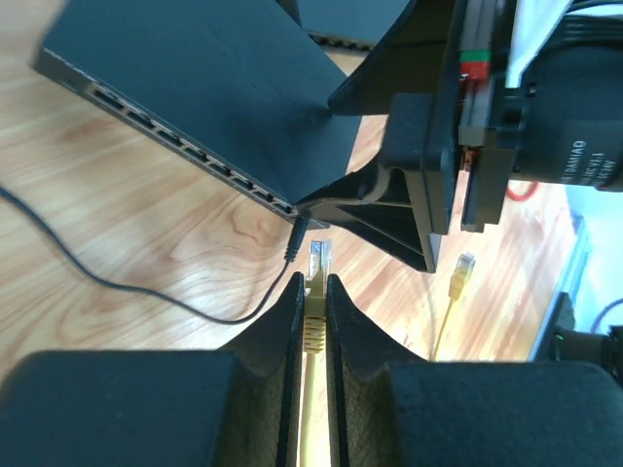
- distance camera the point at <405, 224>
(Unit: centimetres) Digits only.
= 17
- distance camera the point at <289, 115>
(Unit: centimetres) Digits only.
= 21
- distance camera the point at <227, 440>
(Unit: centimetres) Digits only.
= 4
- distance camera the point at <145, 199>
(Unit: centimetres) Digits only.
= 18
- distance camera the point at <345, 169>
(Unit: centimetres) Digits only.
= 24
